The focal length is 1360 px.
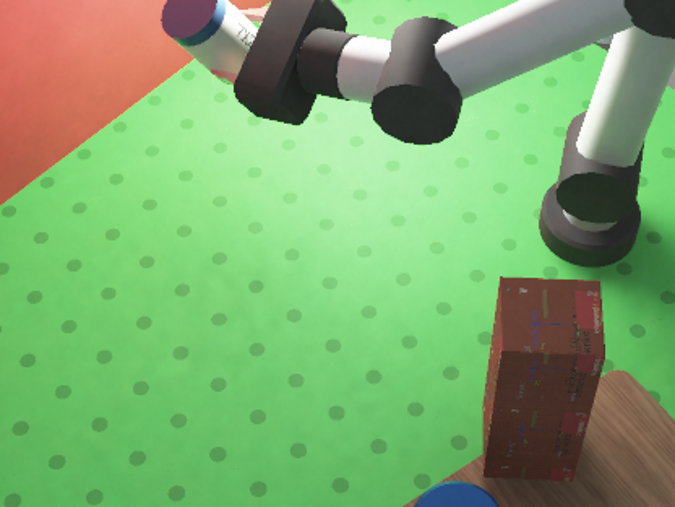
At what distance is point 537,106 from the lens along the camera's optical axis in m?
1.459

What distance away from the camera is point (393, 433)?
122.9 centimetres

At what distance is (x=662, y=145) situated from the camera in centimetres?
142.3

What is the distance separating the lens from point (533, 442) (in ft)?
3.754

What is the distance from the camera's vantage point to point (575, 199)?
4.145ft

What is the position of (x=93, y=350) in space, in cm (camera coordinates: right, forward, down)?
(-23.2, 128.6, 9.1)

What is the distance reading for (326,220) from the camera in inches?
54.05

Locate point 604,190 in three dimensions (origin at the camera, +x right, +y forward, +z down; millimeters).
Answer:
(245, 1244, -57)

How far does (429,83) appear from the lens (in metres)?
1.096

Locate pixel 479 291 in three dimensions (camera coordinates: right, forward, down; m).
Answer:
(0.138, 1.318, 0.037)

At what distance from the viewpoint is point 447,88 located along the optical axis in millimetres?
1103

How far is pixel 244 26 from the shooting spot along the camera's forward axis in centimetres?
123.8
